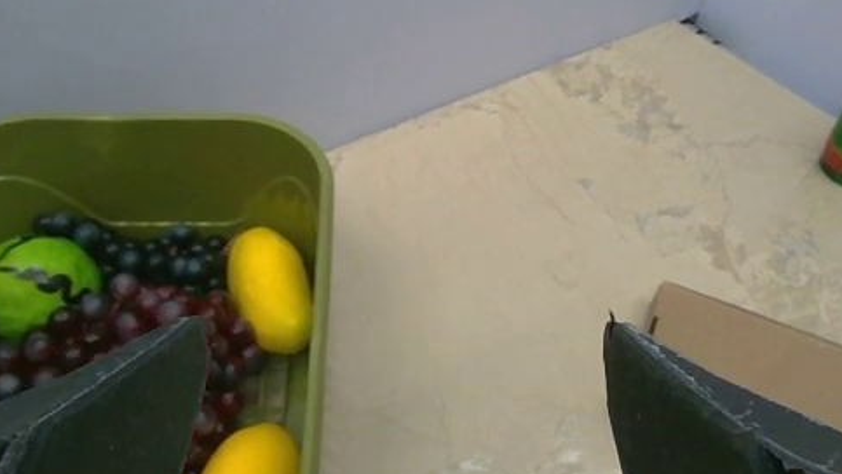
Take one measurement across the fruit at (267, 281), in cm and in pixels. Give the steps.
Actual span: about 10.1 cm
Opposite edges: (248, 231), (294, 353)
Apparent span = sqrt((294 - 248)^2 + (353 - 231)^2) = 130 px
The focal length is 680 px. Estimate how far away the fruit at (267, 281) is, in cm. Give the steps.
Depth = focal length * actual span / apparent span = 680 * 10.1 / 130 = 52.8 cm
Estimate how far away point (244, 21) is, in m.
0.569
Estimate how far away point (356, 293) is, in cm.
59.5
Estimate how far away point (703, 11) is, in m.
0.977
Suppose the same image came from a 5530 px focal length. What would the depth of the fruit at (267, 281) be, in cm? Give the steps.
Depth = focal length * actual span / apparent span = 5530 * 10.1 / 130 = 429.6 cm
